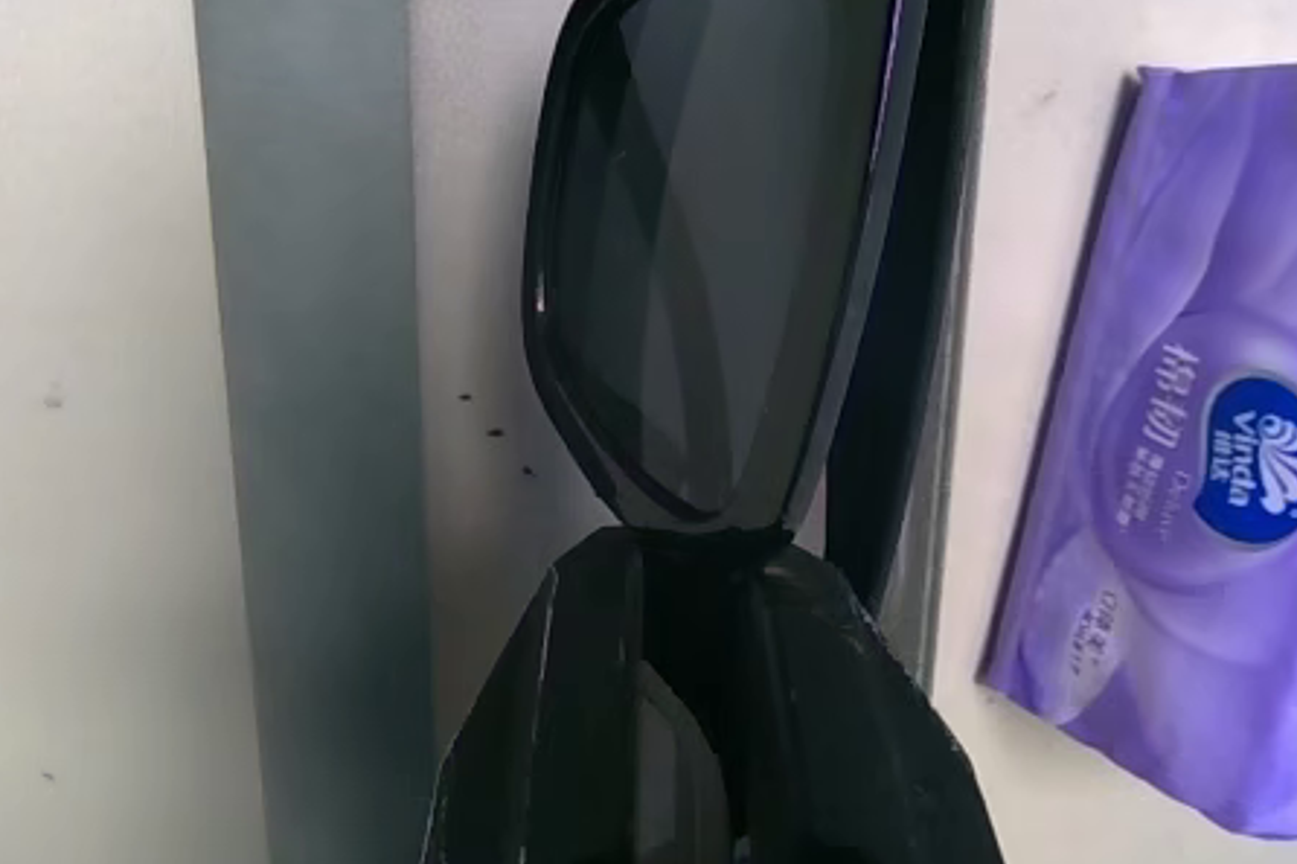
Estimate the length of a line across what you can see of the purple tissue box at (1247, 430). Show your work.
True size: about 11.9 cm
Edge pixels: (1247, 71), (1247, 830)
Apparent size = 830 - 71 = 759 px
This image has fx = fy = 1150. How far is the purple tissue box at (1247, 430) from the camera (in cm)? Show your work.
Distance = focal length * true size / apparent size = 1150 * 11.9 / 759 = 18.0 cm
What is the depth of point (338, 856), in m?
0.154
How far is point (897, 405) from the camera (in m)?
0.107
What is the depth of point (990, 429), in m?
0.212
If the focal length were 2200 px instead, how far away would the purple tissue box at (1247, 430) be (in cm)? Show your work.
Distance = focal length * true size / apparent size = 2200 * 11.9 / 759 = 34.5 cm
